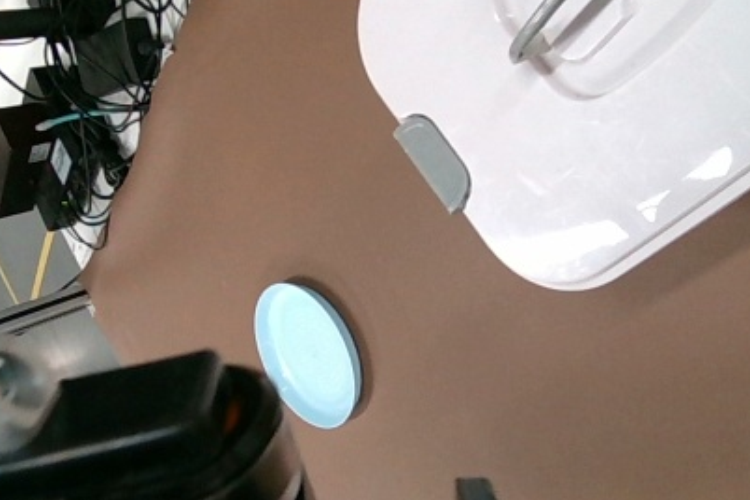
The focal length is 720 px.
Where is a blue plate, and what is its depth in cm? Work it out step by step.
Location: (305, 338)
Edge pixels: (270, 288), (348, 418)
Apparent size = sqrt((348 - 270)**2 + (418 - 288)**2) = 152 px
True size ~ 18.0 cm
Depth = focal length * true size / apparent size = 720 * 18.0 / 152 = 85.3 cm
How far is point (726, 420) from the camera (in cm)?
52.1
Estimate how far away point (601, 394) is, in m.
0.595
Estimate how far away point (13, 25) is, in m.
1.014
